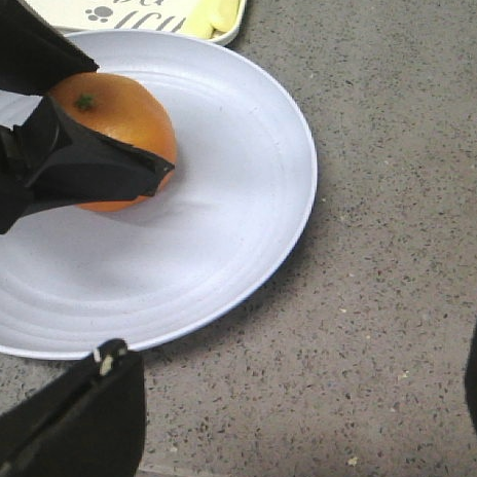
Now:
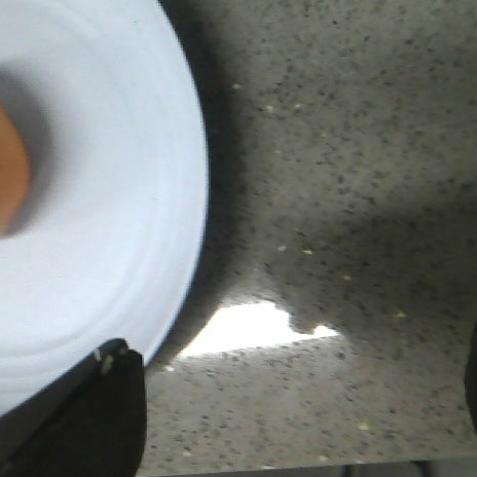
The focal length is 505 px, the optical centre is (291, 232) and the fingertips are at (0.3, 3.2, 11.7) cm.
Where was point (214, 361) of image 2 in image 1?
[235, 371]
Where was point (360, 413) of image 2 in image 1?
[351, 450]
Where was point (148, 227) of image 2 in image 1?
[227, 256]
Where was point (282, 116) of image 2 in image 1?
[349, 225]
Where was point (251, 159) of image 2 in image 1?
[319, 242]
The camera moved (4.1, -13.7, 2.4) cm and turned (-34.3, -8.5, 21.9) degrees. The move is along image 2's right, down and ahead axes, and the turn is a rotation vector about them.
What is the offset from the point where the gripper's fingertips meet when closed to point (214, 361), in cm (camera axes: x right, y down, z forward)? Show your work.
Match in image 1: (235, 371)
Lens distortion: small
With the camera's turn undone = (235, 371) rotated by (34.3, 8.5, -21.9) degrees = (307, 63)
Shift in y = 63 - 361 = -298 px
Pixels from centre = 63 - 232 = -169 px
Depth = (focal length * move down - pixels from centre * move ahead) / shift = (505 * (-13.7) - (-169) * 2.4) / (-298) = (-6918.5 - (-405.6)) / (-298) = -6512.9 / (-298) = 21.9 cm
Right of the camera = (x - centre x) * depth / focal length = (214 - 291) * 21.9 / 505 = -3.3 cm
Down from the camera = (y - centre y) * depth / focal length = (361 - 232) * 21.9 / 505 = 5.6 cm
From the fingertips = (right, down, depth) - fingertips = (-3.3, 5.6, 21.9) - (0.3, 3.2, 11.7) = (-3.6, 2.4, 10.2) cm
Would the fingertips close on that exact spot? no
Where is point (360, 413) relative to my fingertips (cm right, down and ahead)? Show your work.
Match in image 1: (351, 450)
Lens distortion: small
With the camera's turn undone = (351, 450) rotated by (34.3, 8.5, -21.9) degrees = (443, 91)
Shift in y = 91 - 413 = -322 px
Pixels from centre = 91 - 232 = -141 px
Depth = (focal length * move down - pixels from centre * move ahead) / shift = (505 * (-13.7) - (-141) * 2.4) / (-322) = (-6918.5 - (-338.4)) / (-322) = -6580.1 / (-322) = 20.4 cm
Right of the camera = (x - centre x) * depth / focal length = (360 - 291) * 20.4 / 505 = 2.8 cm
Down from the camera = (y - centre y) * depth / focal length = (413 - 232) * 20.4 / 505 = 7.3 cm
From the fingertips = (right, down, depth) - fingertips = (2.8, 7.3, 20.4) - (0.3, 3.2, 11.7) = (2.5, 4.1, 8.7) cm
Would the fingertips close on that exact spot? no
